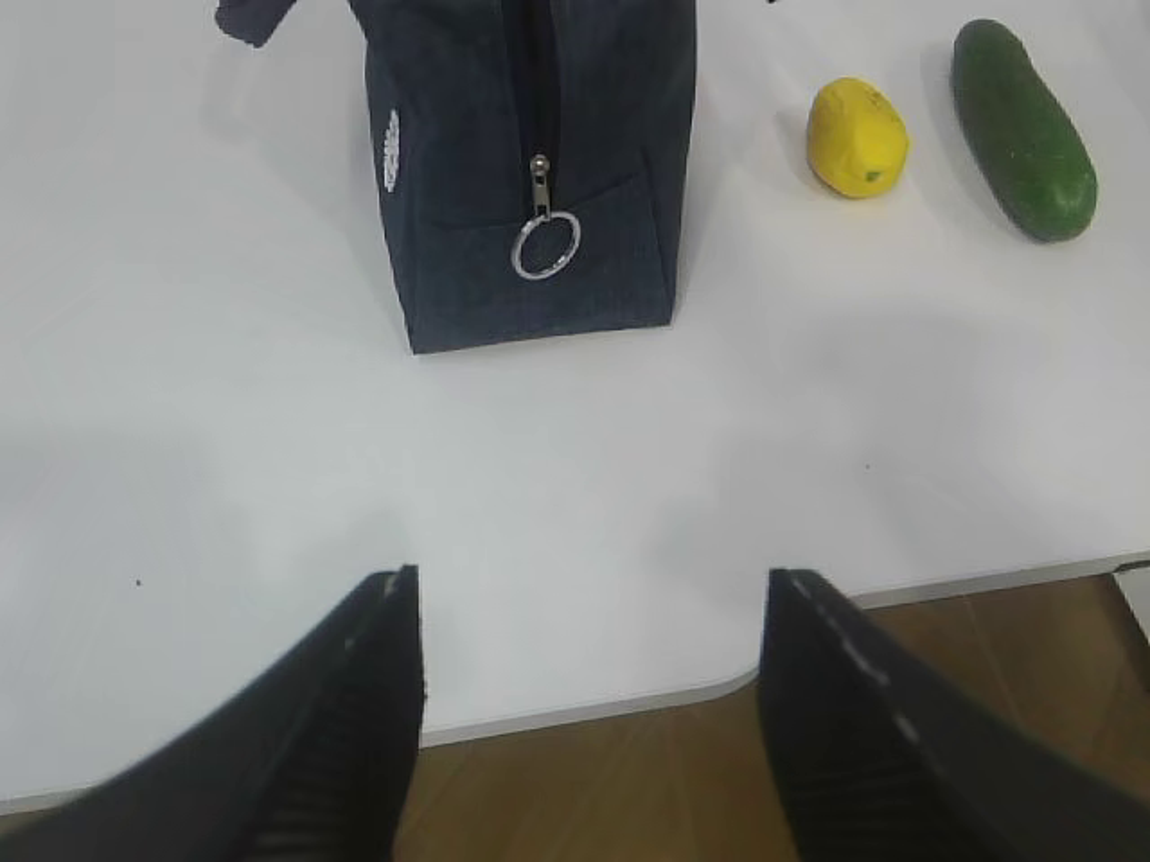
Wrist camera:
The breadth of the lemon is about 2.1 in.
Measured from the camera, the closer of the lemon and the bag is the bag.
